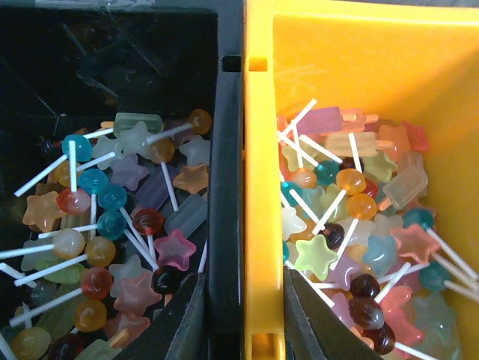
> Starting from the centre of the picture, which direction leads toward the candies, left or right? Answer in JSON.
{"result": "right"}
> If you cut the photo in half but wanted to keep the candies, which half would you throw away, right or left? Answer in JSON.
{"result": "left"}
